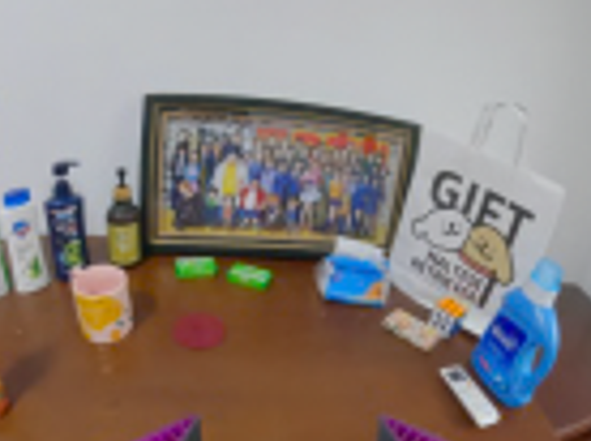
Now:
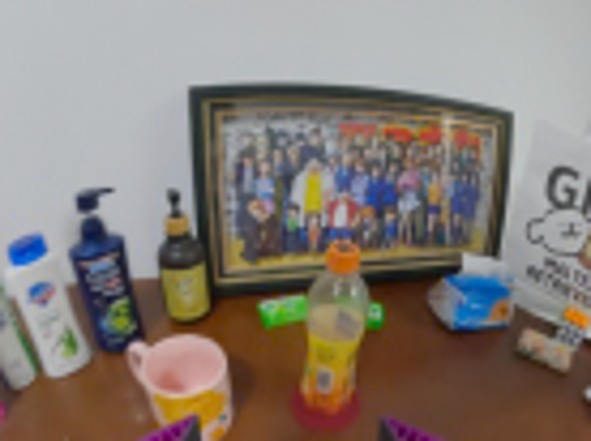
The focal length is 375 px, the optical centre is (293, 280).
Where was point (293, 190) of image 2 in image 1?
[214, 176]
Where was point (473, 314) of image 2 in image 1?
[346, 289]
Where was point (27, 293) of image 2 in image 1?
[12, 227]
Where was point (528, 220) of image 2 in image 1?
[414, 217]
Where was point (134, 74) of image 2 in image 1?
[110, 79]
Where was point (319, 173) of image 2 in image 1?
[235, 165]
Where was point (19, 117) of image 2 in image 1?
[24, 101]
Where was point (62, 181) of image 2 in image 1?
[50, 154]
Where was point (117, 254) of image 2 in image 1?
[76, 208]
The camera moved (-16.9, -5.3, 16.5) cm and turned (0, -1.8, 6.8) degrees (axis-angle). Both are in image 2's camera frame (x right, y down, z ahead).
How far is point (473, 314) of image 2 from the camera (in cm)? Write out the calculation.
Same point in image 1: (346, 289)
Lens distortion: too large to triangulate
Depth ≈ 56.6 cm
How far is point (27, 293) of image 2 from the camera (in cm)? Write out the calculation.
Same point in image 1: (12, 227)
Lens distortion: too large to triangulate
Depth ≈ 38.5 cm
